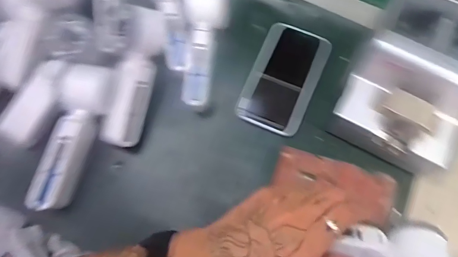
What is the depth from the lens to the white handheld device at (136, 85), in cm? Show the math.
Edges: (151, 9), (117, 146)
Actual size across the view: about 17.0 cm
Size in pixels = sqrt((151 - 117)^2 + (146 - 9)^2) = 141 px
Focal length: about 360 px
Depth = focal length * actual size / size in pixels = 360 * 17.0 / 141 = 43.4 cm
